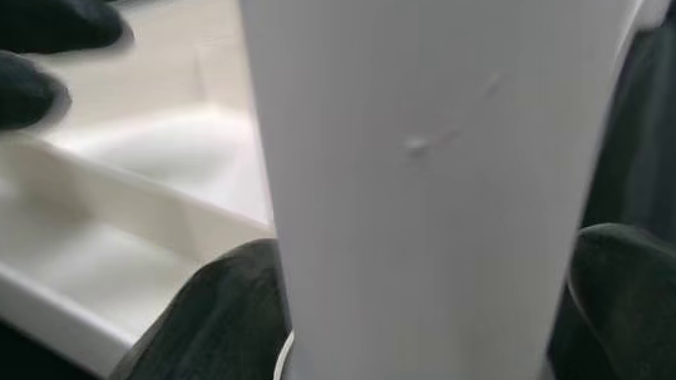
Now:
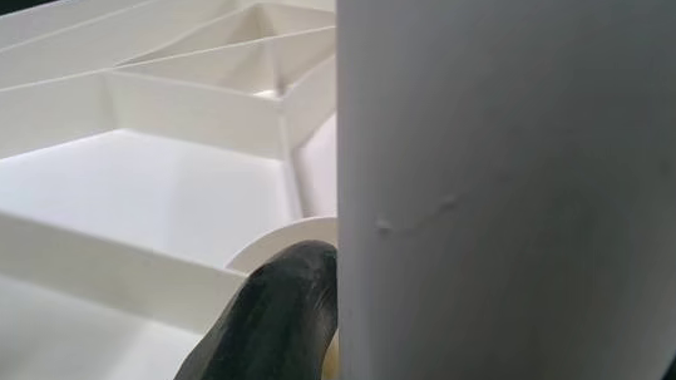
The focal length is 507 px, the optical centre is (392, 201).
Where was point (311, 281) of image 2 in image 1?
on the gripper
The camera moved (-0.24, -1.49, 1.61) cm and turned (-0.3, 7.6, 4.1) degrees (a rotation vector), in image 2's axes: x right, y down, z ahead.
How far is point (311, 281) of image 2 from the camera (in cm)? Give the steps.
Same point in image 1: it moves with the camera, so can't triangulate
Estimated depth ≈ 7.3 cm
